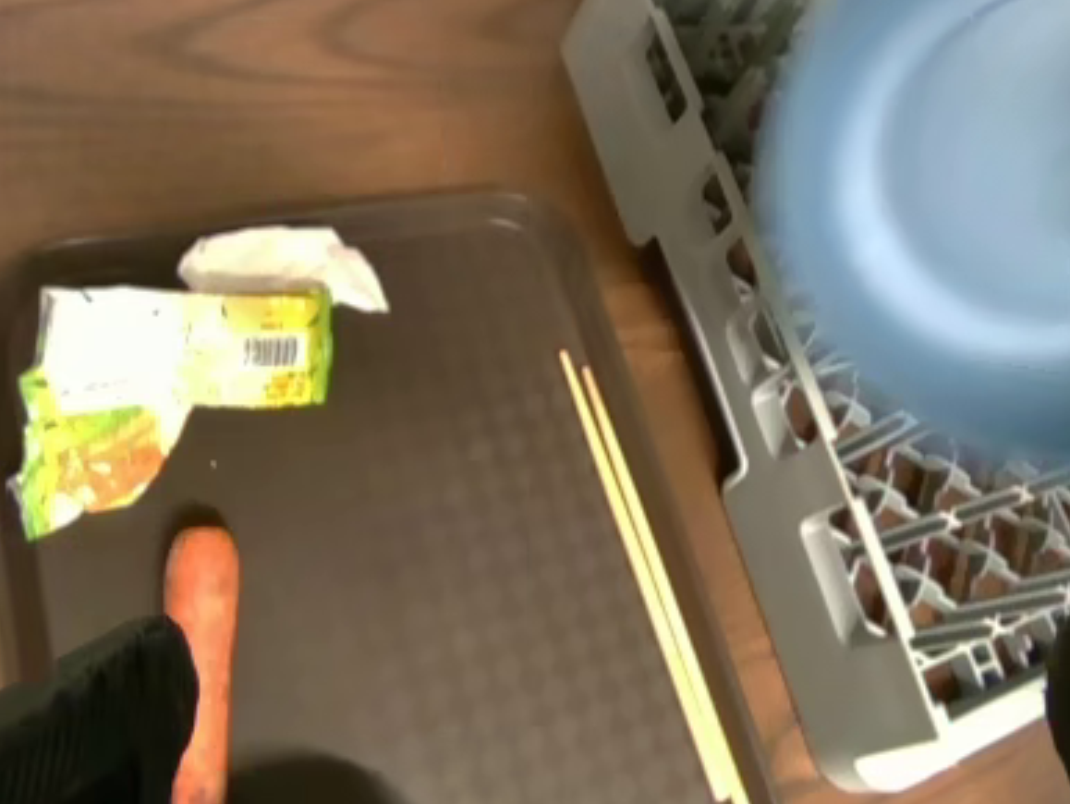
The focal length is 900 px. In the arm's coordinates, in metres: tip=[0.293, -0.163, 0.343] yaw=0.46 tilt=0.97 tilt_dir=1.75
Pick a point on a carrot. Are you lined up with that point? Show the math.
Carrot: pixel (206, 558)
Where the gripper would land if lowered vertically: (315, 748)
Gap right in the picture ≈ -0.058 m
Gap up in the picture ≈ 0.071 m
Picture right, in the arm's axes = (cos(yaw), sin(yaw)) = (cos(0.46), sin(0.46)) = (0.896, 0.444)
Picture up, in the arm's axes = (-sin(yaw), cos(yaw)) = (-0.444, 0.896)
Move = gap right · picture right + gap up · picture up = -0.058 · (0.896, 0.444) + 0.071 · (-0.444, 0.896) = (-0.083, 0.038) m
Goal = tip + move = (0.293, -0.163) + (-0.083, 0.038) = (0.210, -0.125) m
Length of the move = √((-0.083)² + 0.038²) = 0.091 m
Lined up (within 0.02 m)? 0.091 ≥ 0.02, so no
